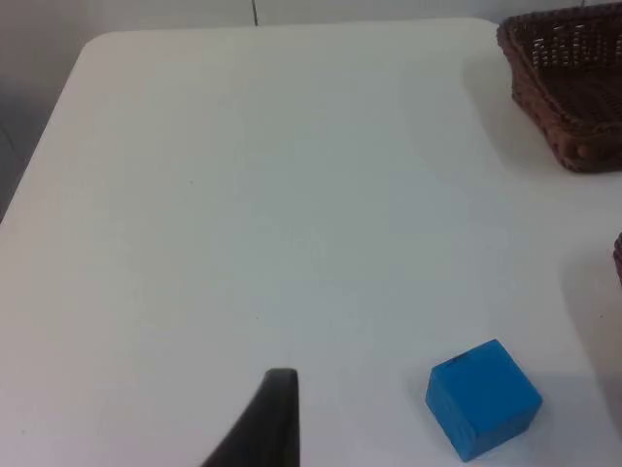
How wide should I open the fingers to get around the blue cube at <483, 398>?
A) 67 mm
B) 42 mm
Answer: A)
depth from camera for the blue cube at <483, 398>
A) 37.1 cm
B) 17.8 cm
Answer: A)
